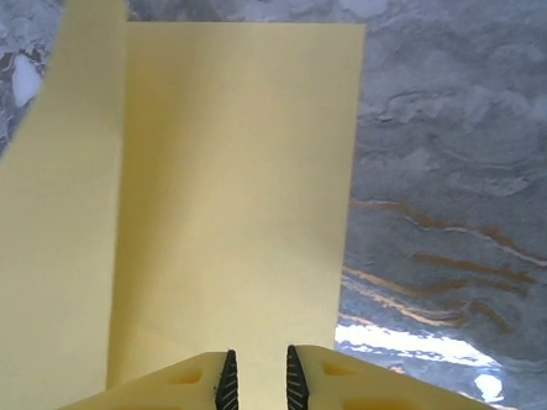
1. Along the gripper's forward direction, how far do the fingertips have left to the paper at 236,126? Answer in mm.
~45 millimetres
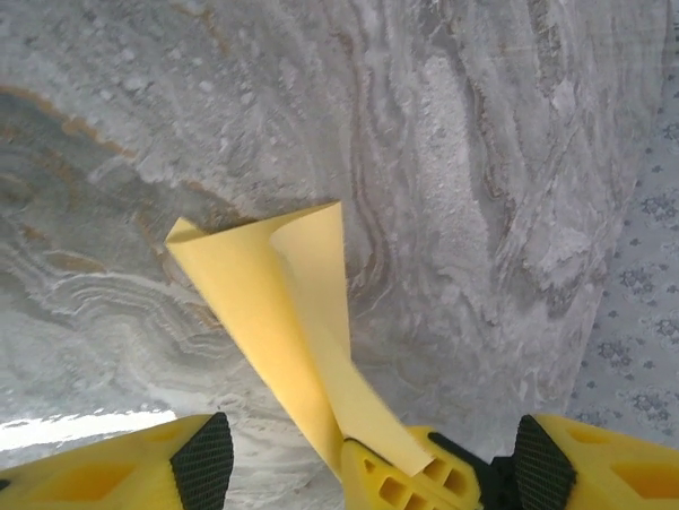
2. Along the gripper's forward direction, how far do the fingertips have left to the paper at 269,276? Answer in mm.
~90 millimetres
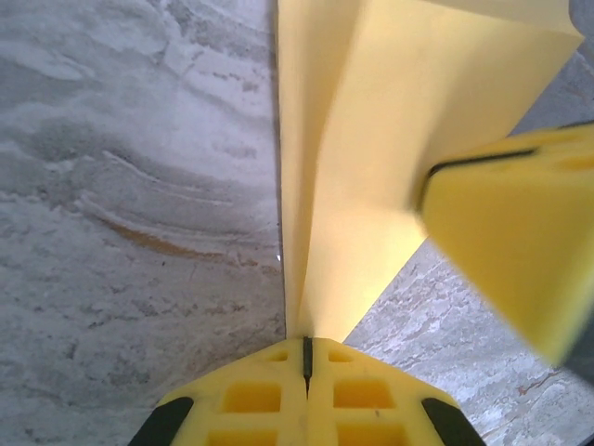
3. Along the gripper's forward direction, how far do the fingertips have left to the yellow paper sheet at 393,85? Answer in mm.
~17 millimetres
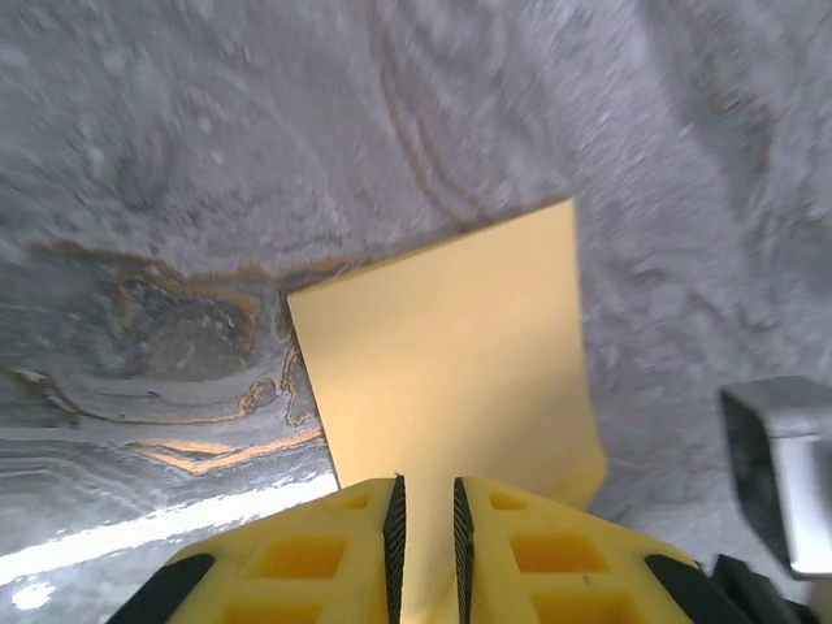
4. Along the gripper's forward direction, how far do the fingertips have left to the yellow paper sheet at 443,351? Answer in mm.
~59 millimetres
